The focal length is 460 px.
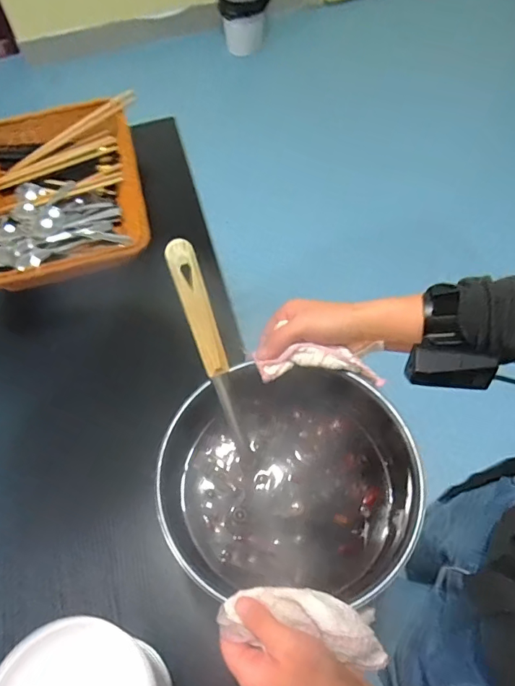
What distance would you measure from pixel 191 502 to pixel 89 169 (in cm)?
74.3

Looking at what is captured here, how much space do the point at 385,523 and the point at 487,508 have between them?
0.425 feet

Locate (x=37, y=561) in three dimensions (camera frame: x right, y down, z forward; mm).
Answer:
(-281, 279, 544)

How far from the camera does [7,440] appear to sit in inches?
24.64

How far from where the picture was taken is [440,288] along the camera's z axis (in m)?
0.431

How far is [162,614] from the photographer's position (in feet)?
1.703

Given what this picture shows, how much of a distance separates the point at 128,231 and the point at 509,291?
1.953ft

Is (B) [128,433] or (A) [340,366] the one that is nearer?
(A) [340,366]

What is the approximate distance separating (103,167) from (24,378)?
0.444 m

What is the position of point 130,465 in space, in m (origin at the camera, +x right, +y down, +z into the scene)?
(-0.178, 0.171, 0.616)

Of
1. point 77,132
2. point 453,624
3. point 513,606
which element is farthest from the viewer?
point 77,132

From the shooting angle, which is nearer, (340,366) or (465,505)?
(340,366)

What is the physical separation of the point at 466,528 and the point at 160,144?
0.837 meters

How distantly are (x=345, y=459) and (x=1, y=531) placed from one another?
0.456 meters

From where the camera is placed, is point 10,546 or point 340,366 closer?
point 340,366

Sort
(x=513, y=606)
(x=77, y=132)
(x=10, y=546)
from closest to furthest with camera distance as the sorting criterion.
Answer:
(x=513, y=606) → (x=10, y=546) → (x=77, y=132)

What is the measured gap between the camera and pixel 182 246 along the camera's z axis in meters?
0.407

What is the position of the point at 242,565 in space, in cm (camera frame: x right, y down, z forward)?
(-1.5, 21.0, 41.5)

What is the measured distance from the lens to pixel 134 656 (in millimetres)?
319

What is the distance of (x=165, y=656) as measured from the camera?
19.51 inches

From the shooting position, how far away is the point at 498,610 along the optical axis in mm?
368

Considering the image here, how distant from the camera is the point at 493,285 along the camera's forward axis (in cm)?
42.6

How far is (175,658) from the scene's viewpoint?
0.494 metres
